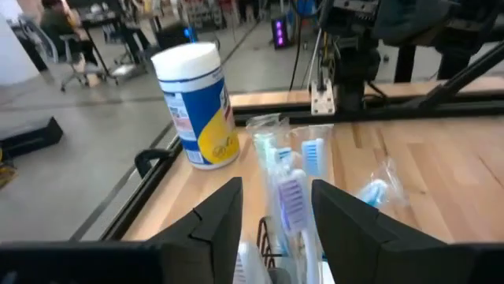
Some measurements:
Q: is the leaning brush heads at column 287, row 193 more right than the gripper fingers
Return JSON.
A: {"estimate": true}
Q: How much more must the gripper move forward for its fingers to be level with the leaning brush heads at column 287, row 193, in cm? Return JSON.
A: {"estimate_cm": 4.2}
